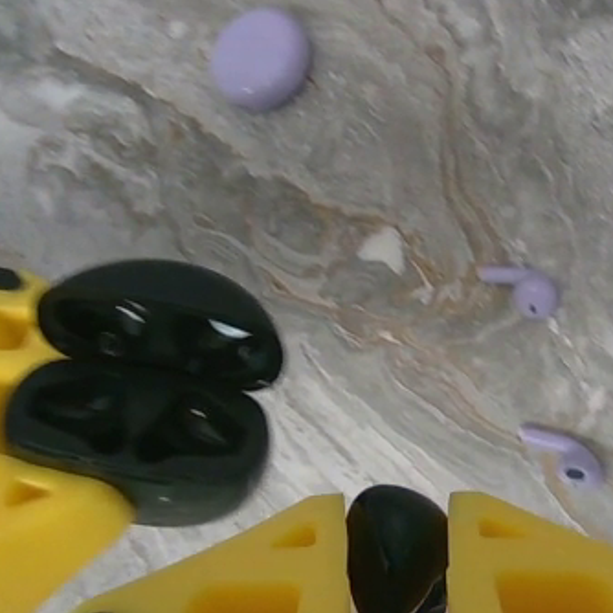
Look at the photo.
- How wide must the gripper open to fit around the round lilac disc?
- Roughly 2 in
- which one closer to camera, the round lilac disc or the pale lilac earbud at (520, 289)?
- The pale lilac earbud
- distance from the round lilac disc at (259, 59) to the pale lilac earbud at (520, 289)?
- Roughly 6 in
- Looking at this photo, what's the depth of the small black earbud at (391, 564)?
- Roughly 3 in
